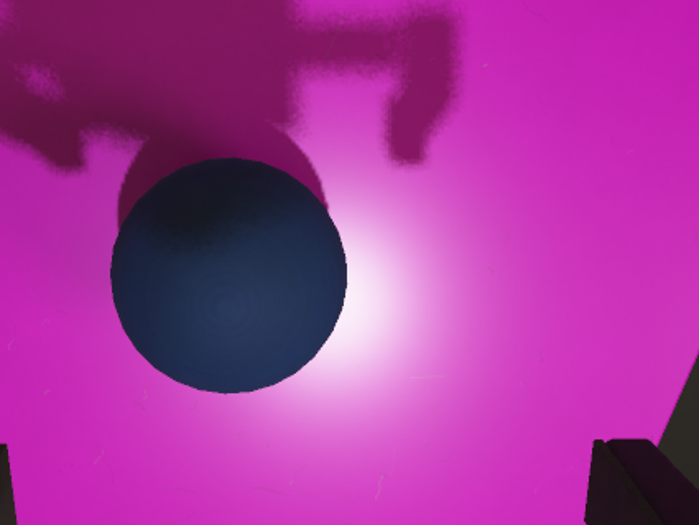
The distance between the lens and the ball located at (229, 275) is 0.201 m.
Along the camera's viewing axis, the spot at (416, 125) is 0.263 m out.
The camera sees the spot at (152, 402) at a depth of 0.274 m.
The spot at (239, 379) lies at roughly 0.215 m from the camera.
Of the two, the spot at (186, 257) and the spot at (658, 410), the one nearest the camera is the spot at (186, 257).
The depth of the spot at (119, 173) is 0.257 m.
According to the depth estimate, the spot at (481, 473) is 0.292 m from the camera.
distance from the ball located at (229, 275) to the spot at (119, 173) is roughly 0.078 m
